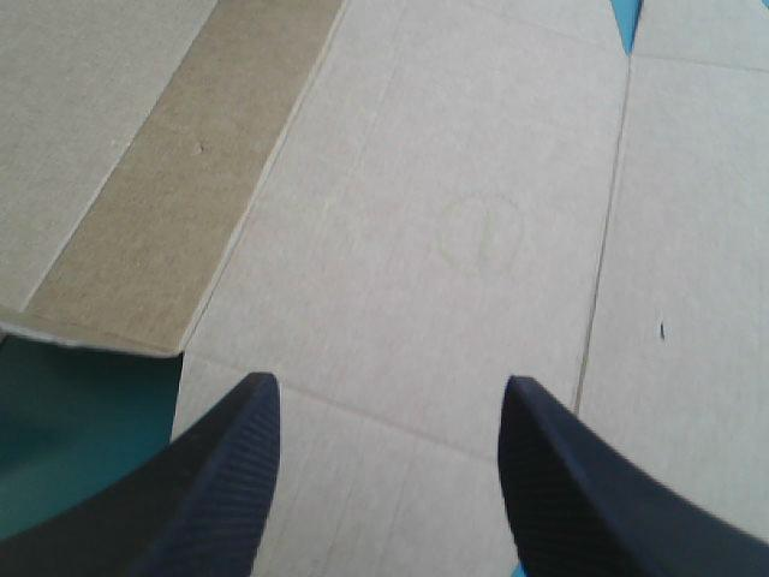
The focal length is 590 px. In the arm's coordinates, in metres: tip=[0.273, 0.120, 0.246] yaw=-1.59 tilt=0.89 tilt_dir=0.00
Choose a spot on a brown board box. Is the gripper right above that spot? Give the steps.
Brown board box: at (126, 287)
Where the gripper would land: (391, 519)
Gap right in the picture ≈ -0.137 m
Gap up in the picture ≈ 0.108 m
Picture right, in the arm's axes = (cos(yaw), sin(yaw)) = (cos(-1.59), sin(-1.59)) = (-0.019, -1.000)
Picture up, in the arm's axes = (-sin(yaw), cos(yaw)) = (1.000, -0.019)
Move = gap right · picture right + gap up · picture up = -0.137 · (-0.019, -1.000) + 0.108 · (1.000, -0.019) = (0.111, 0.135) m
Goal = tip + move = (0.273, 0.120) + (0.111, 0.135) = (0.384, 0.255) m
Length of the move = √(0.111² + 0.135²) = 0.175 m
Lined up (within 0.02 m)? 0.175 ≥ 0.02, so no
